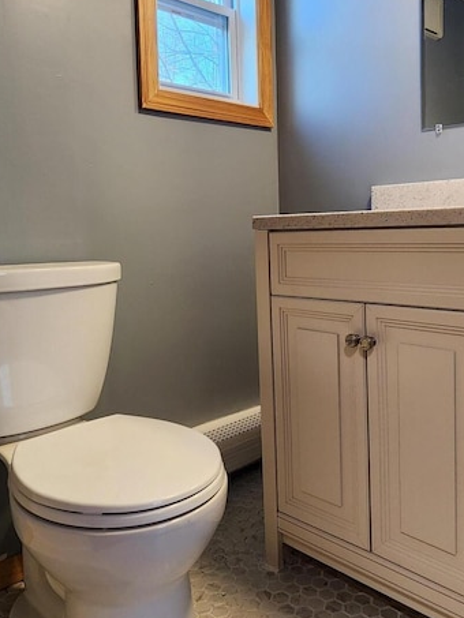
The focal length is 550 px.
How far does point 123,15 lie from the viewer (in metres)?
1.48

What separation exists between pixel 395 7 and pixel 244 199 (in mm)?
756

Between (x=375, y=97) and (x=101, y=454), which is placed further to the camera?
(x=375, y=97)

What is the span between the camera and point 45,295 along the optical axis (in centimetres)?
116

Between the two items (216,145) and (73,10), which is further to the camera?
(216,145)

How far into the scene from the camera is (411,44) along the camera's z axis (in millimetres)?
1517

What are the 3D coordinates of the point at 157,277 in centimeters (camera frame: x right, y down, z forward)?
(-22, -10, 165)

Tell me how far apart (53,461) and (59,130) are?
0.84 m

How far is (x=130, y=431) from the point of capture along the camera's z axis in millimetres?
1099

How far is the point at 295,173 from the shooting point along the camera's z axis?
1.91 m

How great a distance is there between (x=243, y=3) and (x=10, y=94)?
98 cm

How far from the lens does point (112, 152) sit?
1505 millimetres

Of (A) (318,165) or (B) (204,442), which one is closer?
(B) (204,442)

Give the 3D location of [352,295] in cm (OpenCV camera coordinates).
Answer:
(25, -3, 110)

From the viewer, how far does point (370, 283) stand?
3.50 ft

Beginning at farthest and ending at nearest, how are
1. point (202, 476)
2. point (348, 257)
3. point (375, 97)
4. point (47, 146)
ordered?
point (375, 97) → point (47, 146) → point (348, 257) → point (202, 476)

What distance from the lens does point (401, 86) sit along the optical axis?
5.11 feet

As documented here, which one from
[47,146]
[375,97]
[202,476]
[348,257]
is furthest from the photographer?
[375,97]

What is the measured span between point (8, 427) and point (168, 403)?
604 millimetres

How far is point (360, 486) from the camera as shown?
1149mm

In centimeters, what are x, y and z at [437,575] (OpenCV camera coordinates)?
(38, 49, 105)

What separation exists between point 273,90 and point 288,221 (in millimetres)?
943

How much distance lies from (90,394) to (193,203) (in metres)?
0.71
